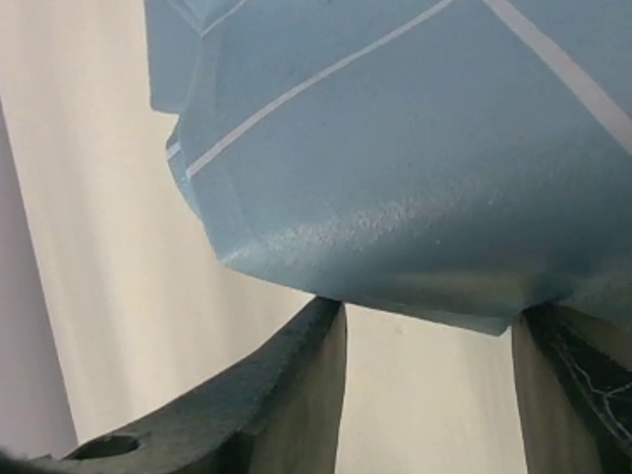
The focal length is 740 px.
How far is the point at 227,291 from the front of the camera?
0.974 feet

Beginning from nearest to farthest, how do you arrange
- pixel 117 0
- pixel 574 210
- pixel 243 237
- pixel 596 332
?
pixel 574 210 < pixel 596 332 < pixel 243 237 < pixel 117 0

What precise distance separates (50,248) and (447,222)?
0.540m

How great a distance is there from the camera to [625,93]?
0.330 feet

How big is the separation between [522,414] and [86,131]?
0.360m

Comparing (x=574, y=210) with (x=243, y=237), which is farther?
(x=243, y=237)

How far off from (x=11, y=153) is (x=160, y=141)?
16.54 inches

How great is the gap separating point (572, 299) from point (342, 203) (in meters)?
0.043

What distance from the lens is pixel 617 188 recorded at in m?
0.101

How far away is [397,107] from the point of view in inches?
5.43

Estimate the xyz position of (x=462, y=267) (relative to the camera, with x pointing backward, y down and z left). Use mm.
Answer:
(-124, 5, -25)

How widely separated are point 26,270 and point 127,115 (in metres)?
0.398

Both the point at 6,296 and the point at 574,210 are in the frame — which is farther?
the point at 6,296

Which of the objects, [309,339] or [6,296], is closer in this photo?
[309,339]

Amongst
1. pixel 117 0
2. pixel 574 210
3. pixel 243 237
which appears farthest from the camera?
pixel 117 0

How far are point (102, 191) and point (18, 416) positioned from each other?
37.0 cm

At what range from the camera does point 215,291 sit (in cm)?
30.7

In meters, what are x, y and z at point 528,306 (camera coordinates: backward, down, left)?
(-0.127, 0.012, -0.038)

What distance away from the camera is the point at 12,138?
0.650 m

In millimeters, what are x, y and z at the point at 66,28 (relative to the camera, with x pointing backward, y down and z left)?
(-426, -114, 132)

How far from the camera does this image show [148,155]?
0.347m

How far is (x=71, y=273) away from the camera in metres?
0.563

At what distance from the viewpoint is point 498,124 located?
0.385 feet
